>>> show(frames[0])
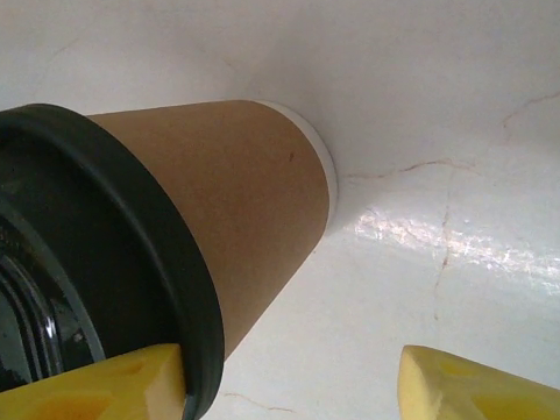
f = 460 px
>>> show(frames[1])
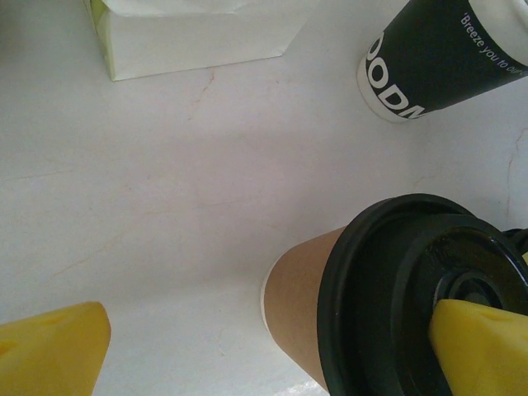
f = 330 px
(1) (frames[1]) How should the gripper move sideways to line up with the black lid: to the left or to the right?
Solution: Right
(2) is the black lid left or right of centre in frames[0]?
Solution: Left
